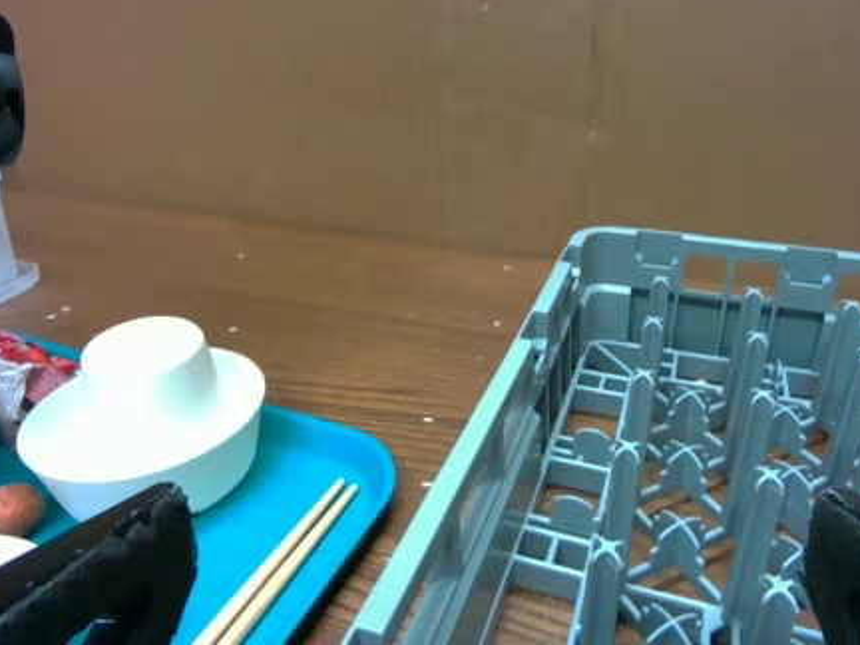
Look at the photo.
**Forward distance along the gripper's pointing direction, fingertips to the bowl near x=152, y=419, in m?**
0.190 m from the fingertips.

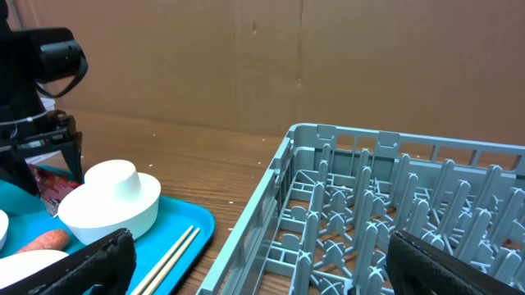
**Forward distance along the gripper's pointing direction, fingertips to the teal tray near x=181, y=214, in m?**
0.238 m from the fingertips.

